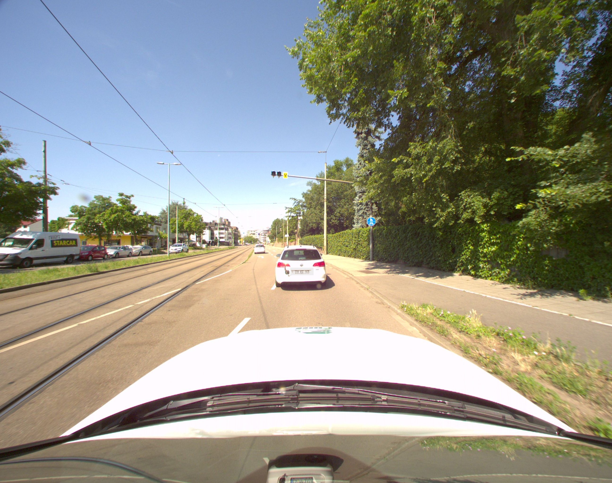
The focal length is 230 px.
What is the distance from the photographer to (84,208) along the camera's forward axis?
1436 inches

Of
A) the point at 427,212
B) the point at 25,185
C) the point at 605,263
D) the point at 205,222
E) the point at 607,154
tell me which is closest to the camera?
the point at 607,154

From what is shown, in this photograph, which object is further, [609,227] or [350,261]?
[350,261]

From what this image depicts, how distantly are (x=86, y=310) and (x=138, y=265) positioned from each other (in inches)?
471

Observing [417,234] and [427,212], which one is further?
[417,234]

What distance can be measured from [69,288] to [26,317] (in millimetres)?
3961

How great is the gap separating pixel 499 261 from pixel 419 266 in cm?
372

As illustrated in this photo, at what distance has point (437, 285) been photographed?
7012mm

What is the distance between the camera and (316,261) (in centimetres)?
718

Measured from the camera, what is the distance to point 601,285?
18.8 feet

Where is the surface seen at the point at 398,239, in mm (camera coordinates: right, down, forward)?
(5266, -40, 13693)

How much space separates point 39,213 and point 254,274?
2097cm

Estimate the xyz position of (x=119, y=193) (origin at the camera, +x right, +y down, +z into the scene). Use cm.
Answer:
(-2873, -697, 3449)

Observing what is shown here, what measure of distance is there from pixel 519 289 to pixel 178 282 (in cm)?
1114

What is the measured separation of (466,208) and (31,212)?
28834mm

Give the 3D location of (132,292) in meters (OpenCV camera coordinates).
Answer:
(-5.63, 1.63, 7.27)

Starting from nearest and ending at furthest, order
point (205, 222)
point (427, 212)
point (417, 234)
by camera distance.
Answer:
point (427, 212), point (417, 234), point (205, 222)

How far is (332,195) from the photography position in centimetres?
3884

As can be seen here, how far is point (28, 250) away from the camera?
52.7ft

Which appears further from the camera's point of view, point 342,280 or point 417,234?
point 417,234

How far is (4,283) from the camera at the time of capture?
25.6ft

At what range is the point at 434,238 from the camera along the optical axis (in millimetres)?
10951

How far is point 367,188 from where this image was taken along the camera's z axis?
8645 mm
